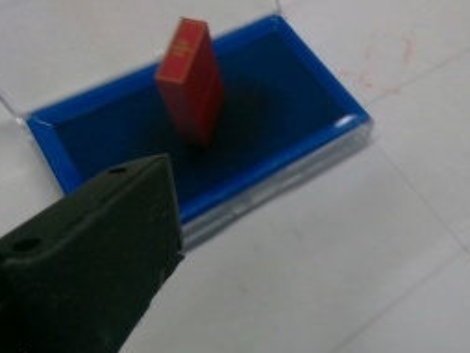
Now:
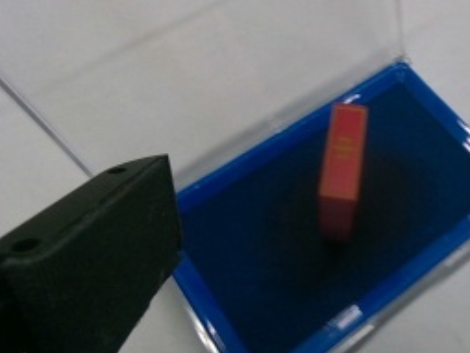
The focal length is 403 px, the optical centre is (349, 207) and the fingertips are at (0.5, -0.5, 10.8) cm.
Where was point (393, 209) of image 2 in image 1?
[251, 125]
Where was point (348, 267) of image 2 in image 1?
[204, 165]
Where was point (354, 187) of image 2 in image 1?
[184, 74]
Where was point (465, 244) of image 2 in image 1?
[308, 155]
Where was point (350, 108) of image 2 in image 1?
[195, 23]
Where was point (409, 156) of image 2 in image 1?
[272, 87]
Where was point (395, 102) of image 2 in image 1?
[268, 47]
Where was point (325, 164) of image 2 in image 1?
[164, 59]
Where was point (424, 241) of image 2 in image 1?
[272, 149]
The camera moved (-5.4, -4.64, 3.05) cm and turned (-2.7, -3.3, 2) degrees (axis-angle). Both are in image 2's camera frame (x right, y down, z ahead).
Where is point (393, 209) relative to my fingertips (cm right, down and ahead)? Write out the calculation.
Match in image 1: (251, 125)
Lens distortion: small
Without the rotation = (251, 125) rotated by (2.7, 3.3, -2) degrees = (271, 109)
Parallax in x = 271 − 393 = -122 px
Pixels from centre = 271 − 349 = -78 px
Depth = (focal length × move right − pixels from centre × move ahead) ÷ parallax = (403 × (-5.4) − (-78) × 3.05) ÷ (-122) = (-2176.2 − (-237.9)) ÷ (-122) = -1938.3 ÷ (-122) = 15.9 cm
Right of the camera = (x − centre x) × depth ÷ focal length = (393 − 349) × 15.9 ÷ 403 = 1.7 cm
Down from the camera = (y − centre y) × depth ÷ focal length = (209 − 207) × 15.9 ÷ 403 = 0.1 cm
From the fingertips = (right, down, depth) − fingertips = (1.7, 0.1, 15.9) − (0.5, -0.5, 10.8) = (1.2, 0.6, 5.1) cm
Is that point where the fingertips would close? no
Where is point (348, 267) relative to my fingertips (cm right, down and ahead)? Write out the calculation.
Match in image 1: (204, 165)
Lens distortion: small
Without the rotation = (204, 165) rotated by (2.7, 3.3, -2) degrees = (227, 151)
Parallax in x = 227 − 348 = -121 px
Pixels from centre = 227 − 349 = -122 px
Depth = (focal length × move right − pixels from centre × move ahead) ÷ parallax = (403 × (-5.4) − (-122) × 3.05) ÷ (-121) = (-2176.2 − (-372.1)) ÷ (-121) = -1804.1 ÷ (-121) = 14.9 cm
Right of the camera = (x − centre x) × depth ÷ focal length = (348 − 349) × 14.9 ÷ 403 = 0.0 cm
Down from the camera = (y − centre y) × depth ÷ focal length = (267 − 207) × 14.9 ÷ 403 = 2.2 cm
From the fingertips = (right, down, depth) − fingertips = (0.0, 2.2, 14.9) − (0.5, -0.5, 10.8) = (-0.5, 2.7, 4.1) cm
Is that point where the fingertips would close? no
